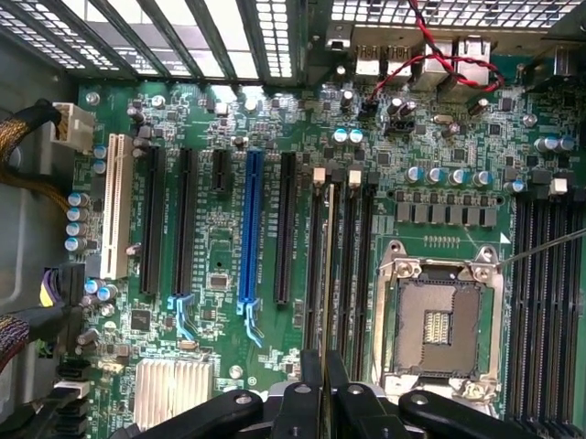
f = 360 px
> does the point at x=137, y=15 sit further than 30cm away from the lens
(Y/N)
N
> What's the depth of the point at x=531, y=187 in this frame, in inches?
About 8.5in from the camera.
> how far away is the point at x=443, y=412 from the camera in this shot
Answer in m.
Looks like 0.084m.
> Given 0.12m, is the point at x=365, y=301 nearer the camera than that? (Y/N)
N
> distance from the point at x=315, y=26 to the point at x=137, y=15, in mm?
It comes to 87mm.
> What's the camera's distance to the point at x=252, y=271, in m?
About 0.217m from the camera.
